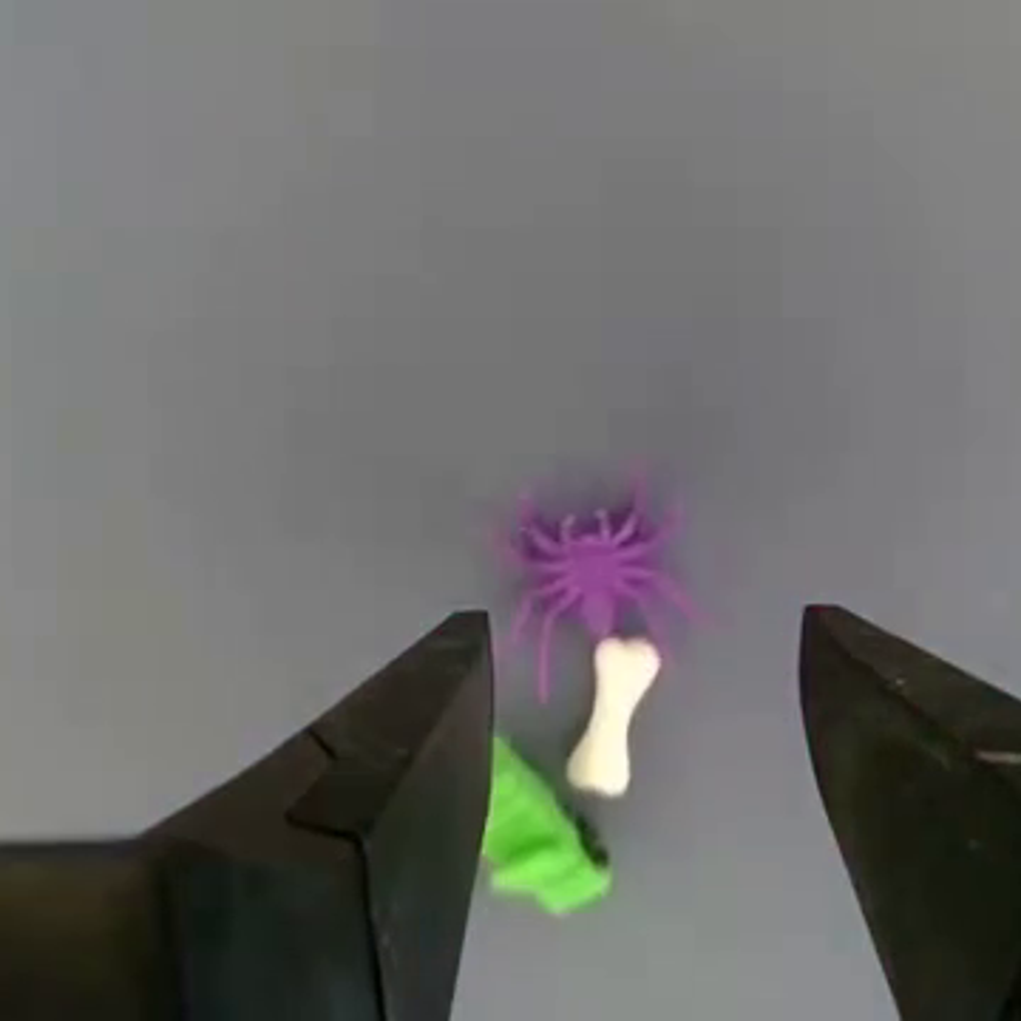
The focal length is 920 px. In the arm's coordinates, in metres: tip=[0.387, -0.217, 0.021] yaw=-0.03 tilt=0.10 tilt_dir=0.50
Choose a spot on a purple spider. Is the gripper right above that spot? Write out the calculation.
Purple spider: at (594, 557)
Where the gripper would land: (614, 594)
Error right in the picture: about -0.003 m
Error up in the picture: about 0.006 m
Picture right, in the arm's axes = (cos(yaw), sin(yaw)) = (cos(-0.03), sin(-0.03)) = (1.000, -0.030)
Picture up, in the arm's axes = (-sin(yaw), cos(yaw)) = (0.030, 1.000)
Move = error right * picture right + error up * picture up = -0.003 * (1.000, -0.030) + 0.006 * (0.030, 1.000) = (-0.003, 0.006) m
Target = tip + move = (0.387, -0.217) + (-0.003, 0.006) = (0.384, -0.211) m
Distance to move = sqrt((-0.003)^2 + 0.006^2) = 0.007 m
Lined up (within 0.02 m)? 0.007 < 0.02, so yes
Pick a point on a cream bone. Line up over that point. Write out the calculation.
Cream bone: at (616, 718)
Where the gripper would land: (614, 594)
Error right in the picture: about 0.001 m
Error up in the picture: about -0.019 m
Picture right, in the arm's axes = (cos(yaw), sin(yaw)) = (cos(-0.03), sin(-0.03)) = (1.000, -0.030)
Picture up, in the arm's axes = (-sin(yaw), cos(yaw)) = (0.030, 1.000)
Move = error right * picture right + error up * picture up = 0.001 * (1.000, -0.030) + (-0.019) * (0.030, 1.000) = (0.000, -0.019) m
Target = tip + move = (0.387, -0.217) + (0.000, -0.019) = (0.387, -0.236) m
Distance to move = sqrt(0.000^2 + (-0.019)^2) = 0.019 m
Lined up before the move (within 0.02 m)? 0.019 < 0.02, so yes
